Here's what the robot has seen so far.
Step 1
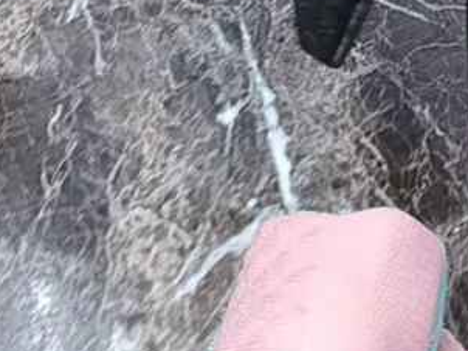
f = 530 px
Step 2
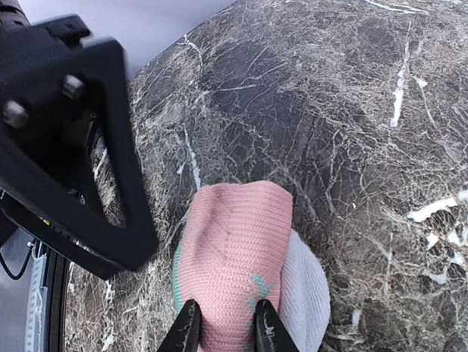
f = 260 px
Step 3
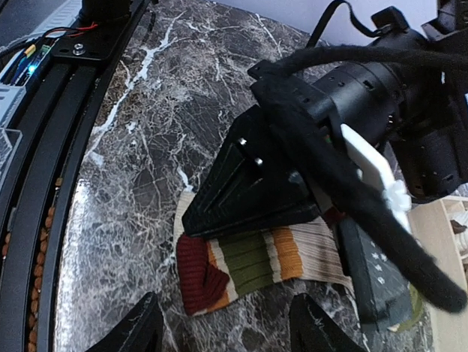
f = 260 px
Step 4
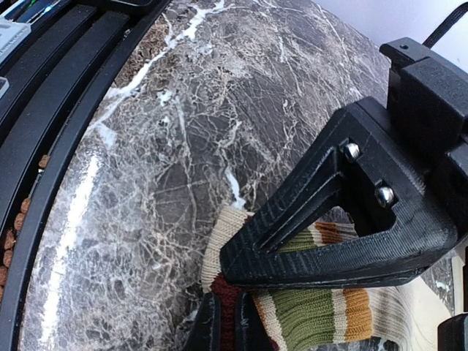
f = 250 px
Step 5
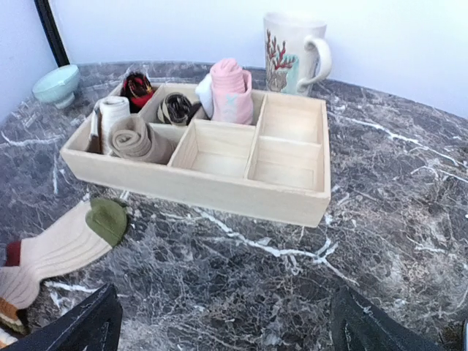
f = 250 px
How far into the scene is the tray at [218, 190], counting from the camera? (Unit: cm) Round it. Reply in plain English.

Measured from the camera, the tray at [218, 190] is 24 cm away.

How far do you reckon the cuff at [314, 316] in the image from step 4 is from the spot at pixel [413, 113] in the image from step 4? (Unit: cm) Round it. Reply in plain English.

The actual distance between the cuff at [314, 316] in the image from step 4 and the spot at pixel [413, 113] in the image from step 4 is close to 9 cm.

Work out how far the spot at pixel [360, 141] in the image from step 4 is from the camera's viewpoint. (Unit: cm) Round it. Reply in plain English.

The distance from the camera to the spot at pixel [360, 141] in the image from step 4 is 8 cm.

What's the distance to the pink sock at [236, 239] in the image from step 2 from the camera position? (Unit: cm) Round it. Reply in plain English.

The camera sees the pink sock at [236, 239] in the image from step 2 at a depth of 9 cm.

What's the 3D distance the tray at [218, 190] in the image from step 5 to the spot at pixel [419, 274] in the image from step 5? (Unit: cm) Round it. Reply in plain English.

distance from the tray at [218, 190] in the image from step 5 to the spot at pixel [419, 274] in the image from step 5 is roughly 23 cm

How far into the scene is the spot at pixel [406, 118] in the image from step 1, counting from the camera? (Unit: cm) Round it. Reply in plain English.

From where the picture was taken, the spot at pixel [406, 118] in the image from step 1 is about 17 cm away.

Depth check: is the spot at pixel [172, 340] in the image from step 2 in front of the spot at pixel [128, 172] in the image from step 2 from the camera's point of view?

Yes

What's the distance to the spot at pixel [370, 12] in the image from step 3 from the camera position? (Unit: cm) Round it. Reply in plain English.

The camera is separated from the spot at pixel [370, 12] in the image from step 3 by 45 cm.

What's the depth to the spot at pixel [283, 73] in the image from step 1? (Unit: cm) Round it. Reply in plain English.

The range from the camera to the spot at pixel [283, 73] in the image from step 1 is 19 cm.

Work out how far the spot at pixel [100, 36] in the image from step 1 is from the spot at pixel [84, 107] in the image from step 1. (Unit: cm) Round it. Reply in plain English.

The distance from the spot at pixel [100, 36] in the image from step 1 to the spot at pixel [84, 107] in the image from step 1 is 4 cm.

